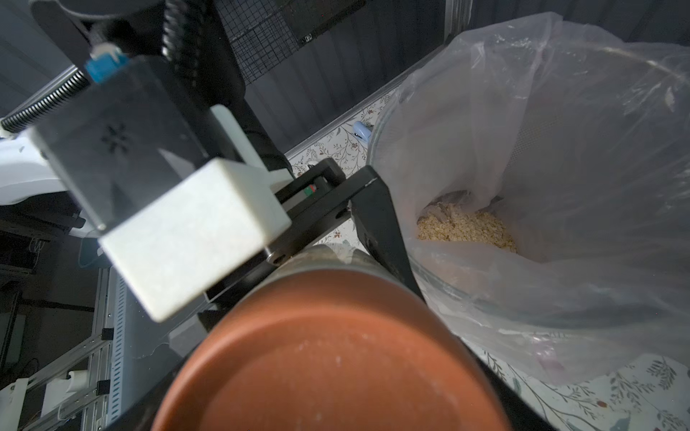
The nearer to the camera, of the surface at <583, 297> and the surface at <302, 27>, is the surface at <583, 297>.
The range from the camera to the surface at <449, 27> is 27.1 in.
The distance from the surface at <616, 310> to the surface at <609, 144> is 7.5 in.
